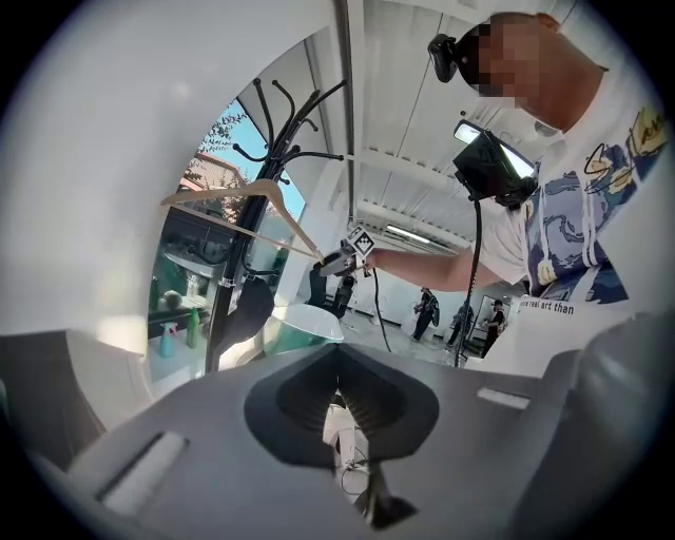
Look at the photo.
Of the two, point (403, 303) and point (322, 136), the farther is point (403, 303).
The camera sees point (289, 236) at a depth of 1.91 m.
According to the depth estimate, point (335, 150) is 1.88 m from the camera.
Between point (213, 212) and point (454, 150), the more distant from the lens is point (454, 150).
